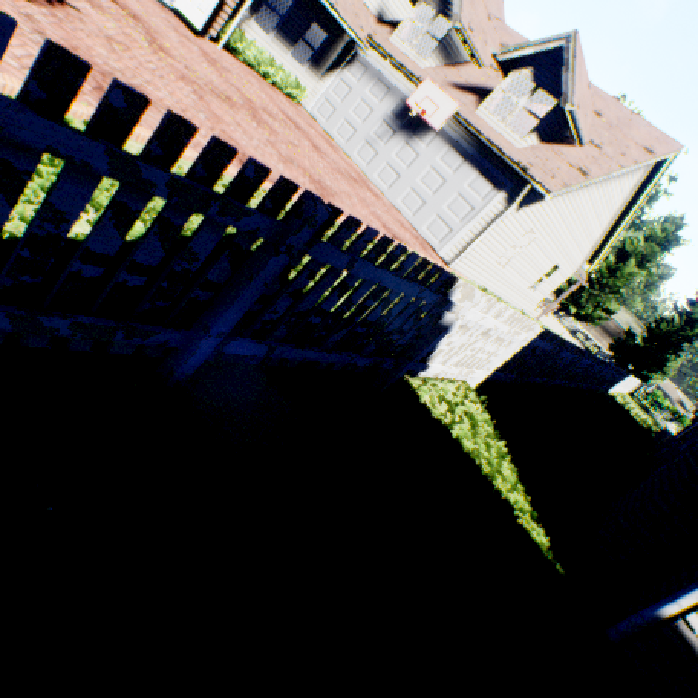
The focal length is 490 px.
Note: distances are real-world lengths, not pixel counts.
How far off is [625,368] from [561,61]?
4004cm

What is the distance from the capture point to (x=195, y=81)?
977cm

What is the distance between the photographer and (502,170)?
15.2 meters

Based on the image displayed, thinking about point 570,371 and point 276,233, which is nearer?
point 276,233

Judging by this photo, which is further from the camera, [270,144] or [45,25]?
[270,144]

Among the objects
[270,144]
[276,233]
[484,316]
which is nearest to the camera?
[276,233]

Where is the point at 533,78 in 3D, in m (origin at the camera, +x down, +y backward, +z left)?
(-8.35, -15.13, -5.67)

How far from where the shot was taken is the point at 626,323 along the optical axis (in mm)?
66184

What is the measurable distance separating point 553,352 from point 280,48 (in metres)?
15.1

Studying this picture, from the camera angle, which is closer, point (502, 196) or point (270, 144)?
point (270, 144)

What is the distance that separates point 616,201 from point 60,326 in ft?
69.8

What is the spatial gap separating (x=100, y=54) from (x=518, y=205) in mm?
11757

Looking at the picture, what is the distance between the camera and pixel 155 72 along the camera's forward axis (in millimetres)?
8289

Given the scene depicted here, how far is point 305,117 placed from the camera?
18241mm

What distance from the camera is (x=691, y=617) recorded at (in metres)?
3.99

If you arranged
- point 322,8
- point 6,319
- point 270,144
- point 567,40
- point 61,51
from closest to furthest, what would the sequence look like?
point 61,51, point 6,319, point 270,144, point 567,40, point 322,8

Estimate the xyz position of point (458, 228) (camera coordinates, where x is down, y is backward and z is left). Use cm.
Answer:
(-389, -1585, -351)

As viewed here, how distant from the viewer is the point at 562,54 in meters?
14.7

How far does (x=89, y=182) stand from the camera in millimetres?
1687

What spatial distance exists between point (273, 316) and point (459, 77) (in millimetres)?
17685

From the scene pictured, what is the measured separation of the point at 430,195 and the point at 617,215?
9.18 m

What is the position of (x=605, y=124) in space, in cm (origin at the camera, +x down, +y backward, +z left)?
(-779, -1716, -886)

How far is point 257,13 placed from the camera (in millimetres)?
15963
